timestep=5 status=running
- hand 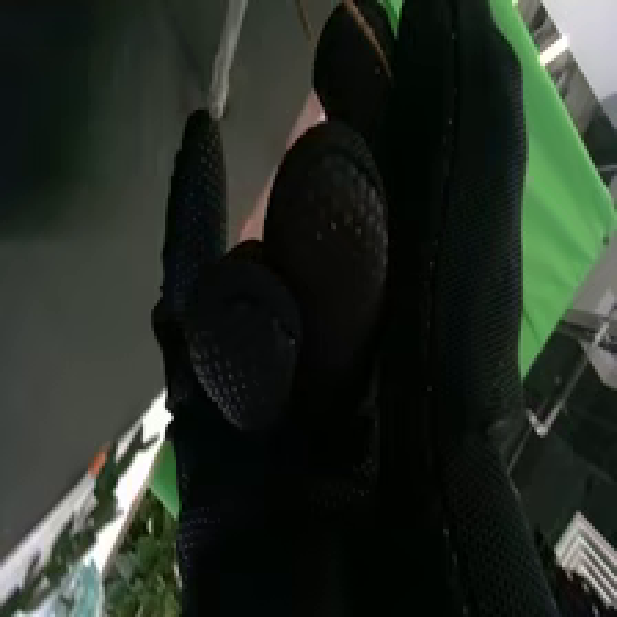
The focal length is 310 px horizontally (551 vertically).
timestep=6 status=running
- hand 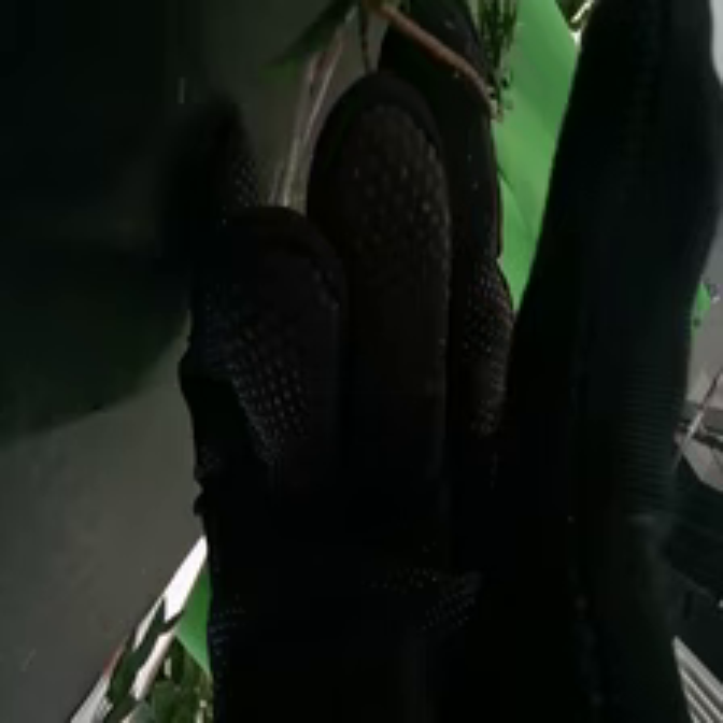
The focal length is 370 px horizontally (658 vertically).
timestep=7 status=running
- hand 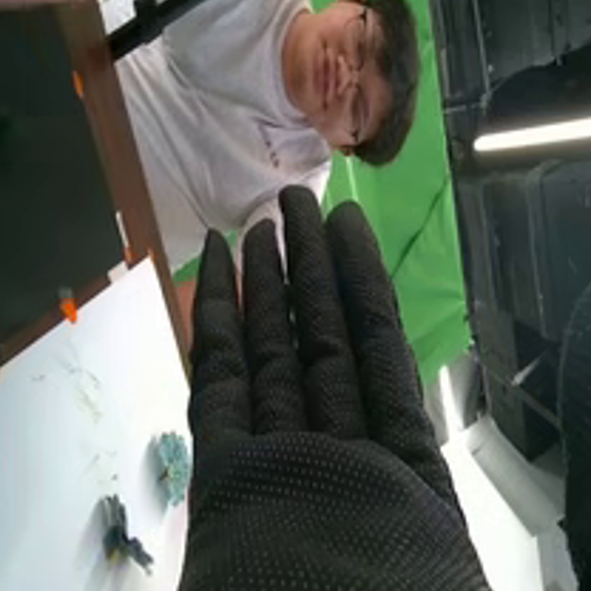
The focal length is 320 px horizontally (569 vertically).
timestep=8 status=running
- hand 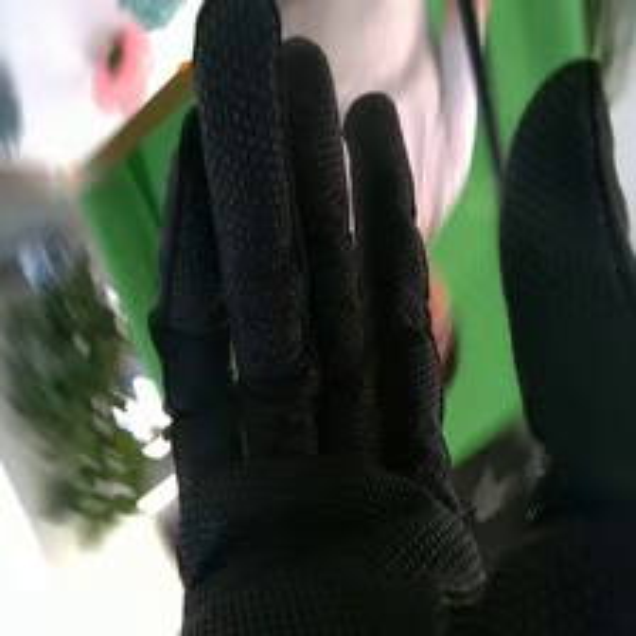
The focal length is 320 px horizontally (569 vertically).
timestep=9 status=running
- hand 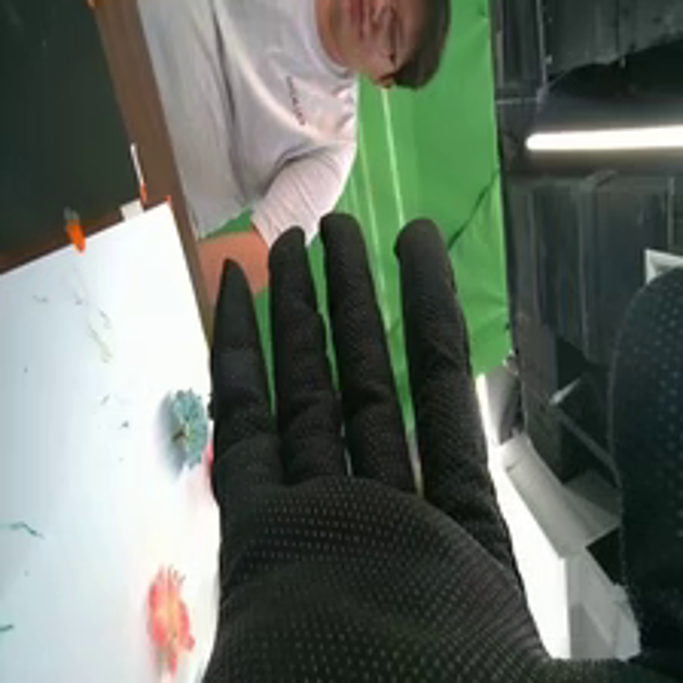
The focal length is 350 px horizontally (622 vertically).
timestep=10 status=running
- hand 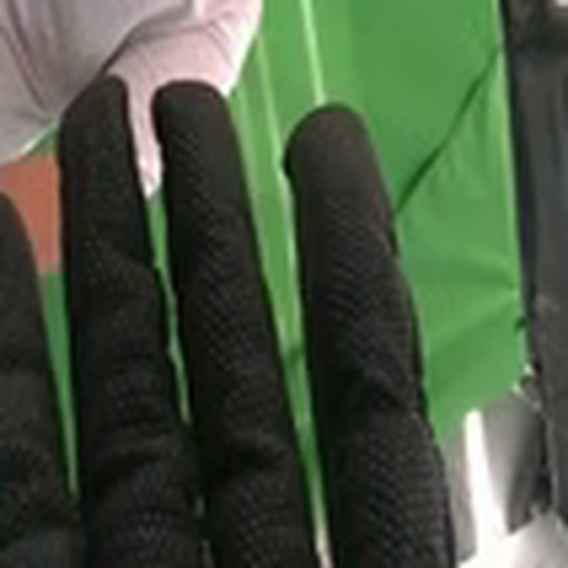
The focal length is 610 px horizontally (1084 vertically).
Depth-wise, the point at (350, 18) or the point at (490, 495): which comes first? I'd say the point at (350, 18).
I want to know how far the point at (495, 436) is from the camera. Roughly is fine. It's roughly 3121 millimeters from the lens.
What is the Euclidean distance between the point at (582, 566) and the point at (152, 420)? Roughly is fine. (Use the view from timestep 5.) roughly 2553 millimeters
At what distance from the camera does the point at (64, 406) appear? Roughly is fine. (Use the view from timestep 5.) Looks like 152 millimeters.
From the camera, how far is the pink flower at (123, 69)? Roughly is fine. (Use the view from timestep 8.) It's roughly 253 millimeters from the lens.
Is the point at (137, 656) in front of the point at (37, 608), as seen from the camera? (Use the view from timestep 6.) no
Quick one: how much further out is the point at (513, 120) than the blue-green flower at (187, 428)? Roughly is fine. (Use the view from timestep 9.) The point at (513, 120) is farther by 2074 millimeters.
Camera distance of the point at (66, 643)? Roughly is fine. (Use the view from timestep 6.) It's roughly 155 millimeters from the lens.
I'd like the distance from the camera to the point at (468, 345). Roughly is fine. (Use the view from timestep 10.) Around 1611 millimeters.
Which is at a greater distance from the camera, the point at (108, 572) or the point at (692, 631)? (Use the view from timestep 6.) The point at (692, 631) sits farther back.
